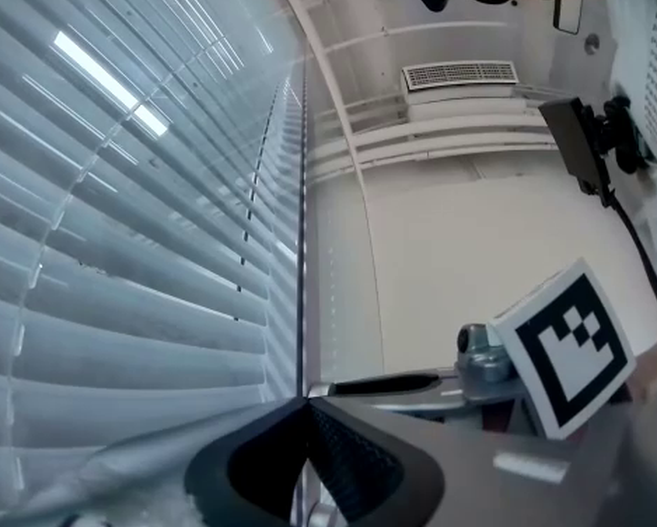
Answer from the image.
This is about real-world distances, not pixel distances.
So how far is the point at (454, 299) from the point at (201, 353)?
=> 1.7 m
What's the additional depth of the point at (481, 304) compared with the point at (279, 257)?
=> 1.2 m
Find out if the point at (201, 353) is farther than 0.054 m from the camera
Write 1 for yes and 0 for no.
=> 1
